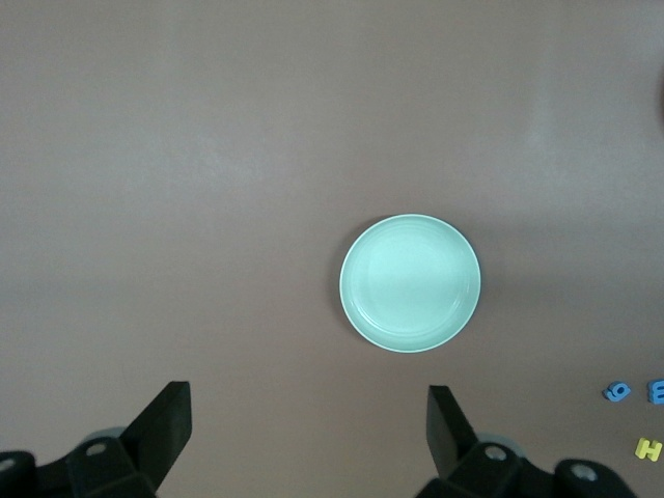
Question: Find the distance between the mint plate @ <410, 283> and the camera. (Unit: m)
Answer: 0.589

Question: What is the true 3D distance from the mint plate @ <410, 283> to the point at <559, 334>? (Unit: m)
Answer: 0.245

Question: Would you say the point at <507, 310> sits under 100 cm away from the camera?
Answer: Yes

